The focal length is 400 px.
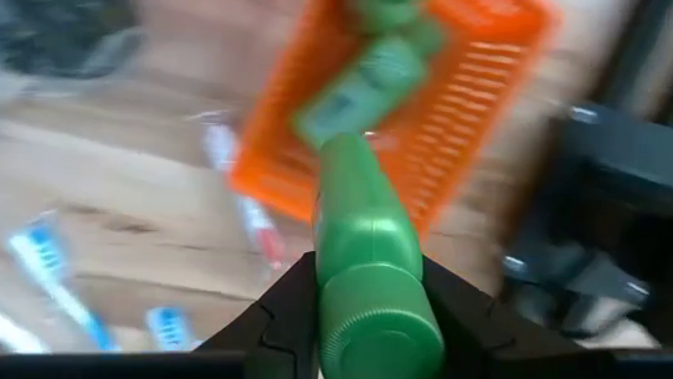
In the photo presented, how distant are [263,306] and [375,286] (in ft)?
0.068

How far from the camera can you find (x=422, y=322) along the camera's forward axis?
6.8 cm

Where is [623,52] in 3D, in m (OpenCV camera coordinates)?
(0.184, -0.087, 0.261)

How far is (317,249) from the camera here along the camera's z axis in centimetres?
9.0

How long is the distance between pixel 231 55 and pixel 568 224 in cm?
22.7

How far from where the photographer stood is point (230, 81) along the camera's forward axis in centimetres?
24.3

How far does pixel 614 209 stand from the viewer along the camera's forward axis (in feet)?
0.737

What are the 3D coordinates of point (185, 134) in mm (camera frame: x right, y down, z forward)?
(-94, -34, 248)

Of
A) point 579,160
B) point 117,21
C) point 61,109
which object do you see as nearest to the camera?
point 117,21

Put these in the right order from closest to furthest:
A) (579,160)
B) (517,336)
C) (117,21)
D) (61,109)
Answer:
1. (517,336)
2. (117,21)
3. (61,109)
4. (579,160)

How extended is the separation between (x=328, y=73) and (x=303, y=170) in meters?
0.062

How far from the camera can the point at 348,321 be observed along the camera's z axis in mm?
68

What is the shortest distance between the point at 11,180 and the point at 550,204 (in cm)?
34.1

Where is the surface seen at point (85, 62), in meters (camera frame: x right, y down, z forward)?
(-0.136, -0.069, 0.215)

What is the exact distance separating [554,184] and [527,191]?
0.088 ft

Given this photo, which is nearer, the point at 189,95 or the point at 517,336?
the point at 517,336

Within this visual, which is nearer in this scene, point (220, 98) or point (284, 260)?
point (220, 98)

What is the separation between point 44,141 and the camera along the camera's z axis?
23.8cm

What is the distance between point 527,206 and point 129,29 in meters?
0.270

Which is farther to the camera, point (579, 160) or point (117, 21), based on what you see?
point (579, 160)

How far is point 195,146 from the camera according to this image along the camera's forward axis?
0.825 ft

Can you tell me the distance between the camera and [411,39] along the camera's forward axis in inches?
8.95

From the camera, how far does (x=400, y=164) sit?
0.268m
